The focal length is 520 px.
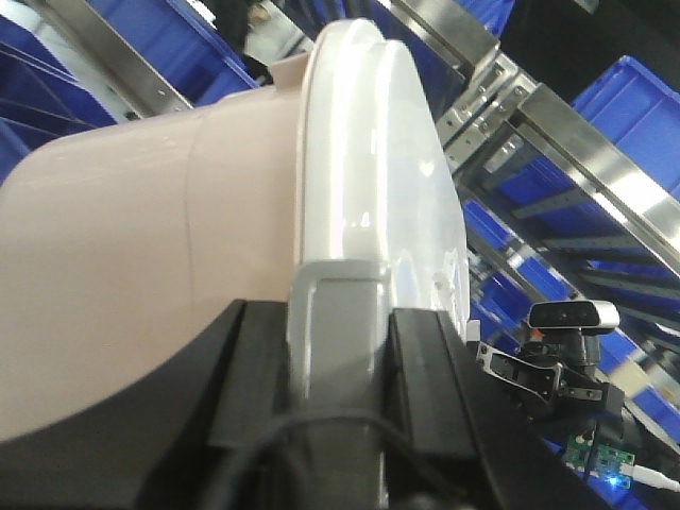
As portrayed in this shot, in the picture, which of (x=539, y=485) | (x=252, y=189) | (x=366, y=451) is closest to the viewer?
(x=539, y=485)

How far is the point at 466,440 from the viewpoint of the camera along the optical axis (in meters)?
0.073

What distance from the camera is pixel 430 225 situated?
16.2cm

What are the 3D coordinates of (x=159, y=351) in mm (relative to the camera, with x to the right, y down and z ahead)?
(-43, 30, 132)

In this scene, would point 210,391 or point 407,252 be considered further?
point 407,252

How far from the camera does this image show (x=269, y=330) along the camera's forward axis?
97 mm

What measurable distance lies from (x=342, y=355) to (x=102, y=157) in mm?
102

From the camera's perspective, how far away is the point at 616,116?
3.309 ft

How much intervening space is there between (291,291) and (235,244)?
3.0 cm

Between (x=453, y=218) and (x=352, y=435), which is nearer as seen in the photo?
(x=352, y=435)

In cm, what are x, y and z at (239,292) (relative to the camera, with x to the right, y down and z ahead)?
(-2.1, 1.4, 12.0)

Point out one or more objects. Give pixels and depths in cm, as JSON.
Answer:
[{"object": "white lid", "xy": [372, 159], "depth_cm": 11.2}, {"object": "grey latch", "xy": [335, 308], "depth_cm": 9.7}, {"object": "bin", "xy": [129, 267], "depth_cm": 13.4}]

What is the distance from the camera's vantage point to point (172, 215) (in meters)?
0.132

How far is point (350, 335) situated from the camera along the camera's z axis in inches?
3.78

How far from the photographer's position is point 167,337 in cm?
13.1

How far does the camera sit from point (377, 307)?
0.319 feet

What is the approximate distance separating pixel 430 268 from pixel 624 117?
1020mm
